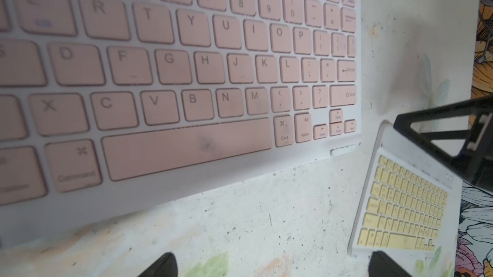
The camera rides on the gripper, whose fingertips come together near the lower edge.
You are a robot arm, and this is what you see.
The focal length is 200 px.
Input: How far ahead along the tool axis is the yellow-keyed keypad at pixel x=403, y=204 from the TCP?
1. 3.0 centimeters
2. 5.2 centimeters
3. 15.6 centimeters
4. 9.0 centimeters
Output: 3
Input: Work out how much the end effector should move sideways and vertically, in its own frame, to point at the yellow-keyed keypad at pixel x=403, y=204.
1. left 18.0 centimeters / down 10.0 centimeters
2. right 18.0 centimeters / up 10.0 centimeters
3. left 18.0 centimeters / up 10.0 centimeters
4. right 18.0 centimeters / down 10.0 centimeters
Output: 4
